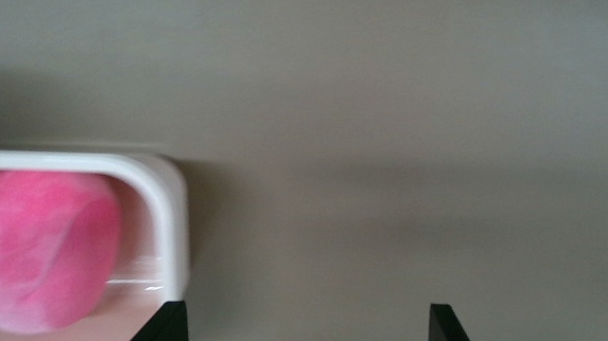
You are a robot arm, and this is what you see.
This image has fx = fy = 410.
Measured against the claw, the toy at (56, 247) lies left.
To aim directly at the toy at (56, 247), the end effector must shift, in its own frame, down.
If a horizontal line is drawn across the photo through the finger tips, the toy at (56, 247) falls above it.
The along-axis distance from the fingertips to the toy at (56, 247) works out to 250 mm.
